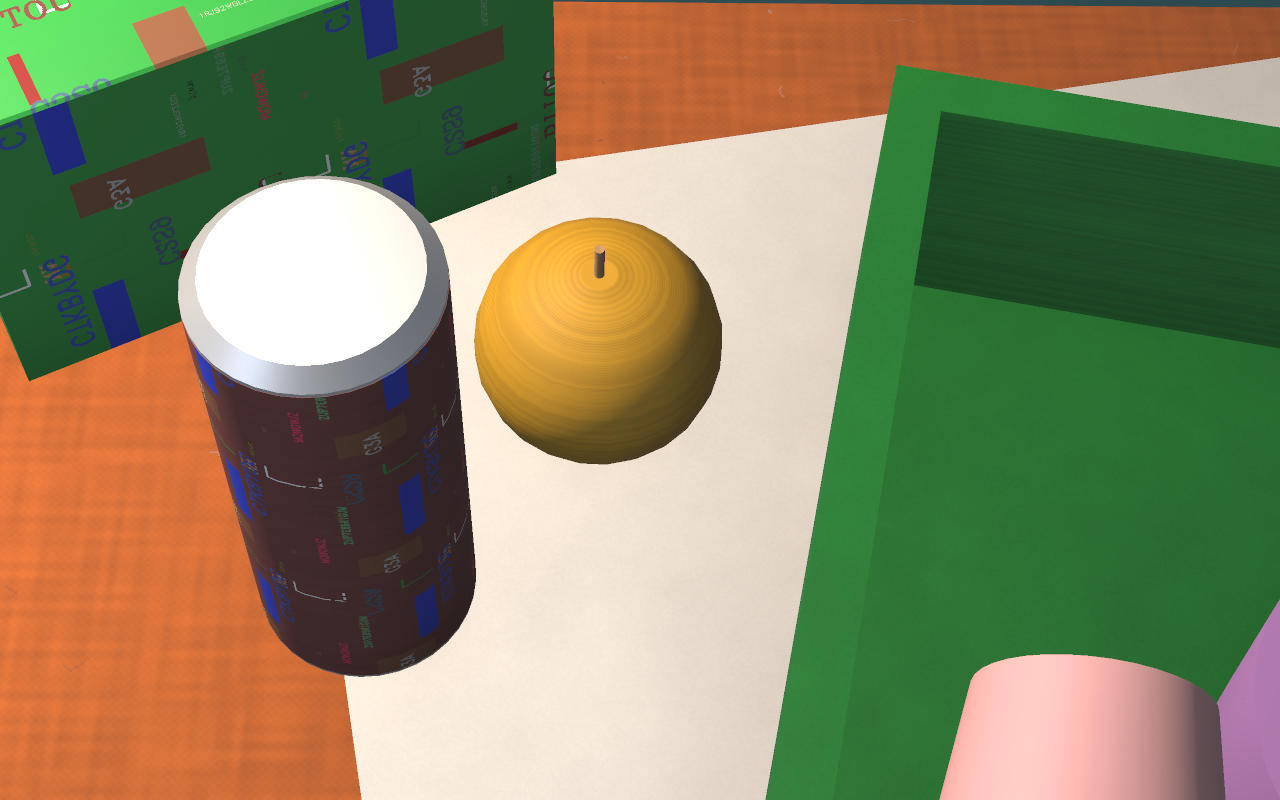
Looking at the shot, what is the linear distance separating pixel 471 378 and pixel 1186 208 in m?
0.19

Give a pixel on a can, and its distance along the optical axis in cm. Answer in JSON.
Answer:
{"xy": [337, 416], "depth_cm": 40.6}

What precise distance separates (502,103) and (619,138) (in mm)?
57

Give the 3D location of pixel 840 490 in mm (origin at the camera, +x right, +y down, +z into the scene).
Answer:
(43, 20, 453)

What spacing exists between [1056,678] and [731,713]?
0.327 feet

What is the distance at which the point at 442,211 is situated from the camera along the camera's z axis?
58.1cm

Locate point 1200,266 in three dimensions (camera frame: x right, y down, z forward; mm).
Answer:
(145, -34, 542)

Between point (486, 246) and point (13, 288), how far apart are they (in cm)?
12.9

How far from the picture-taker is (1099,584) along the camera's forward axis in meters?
0.52

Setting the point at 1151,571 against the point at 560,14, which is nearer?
the point at 1151,571

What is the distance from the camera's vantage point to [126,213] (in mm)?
518

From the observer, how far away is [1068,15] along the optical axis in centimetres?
63.4

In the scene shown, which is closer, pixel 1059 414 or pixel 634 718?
pixel 634 718

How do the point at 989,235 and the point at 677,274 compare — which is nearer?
the point at 677,274

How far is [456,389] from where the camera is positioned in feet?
1.45

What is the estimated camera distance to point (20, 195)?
49.5cm

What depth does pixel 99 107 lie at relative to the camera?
0.48 metres

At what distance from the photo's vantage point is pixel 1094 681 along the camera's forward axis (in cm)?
42.9
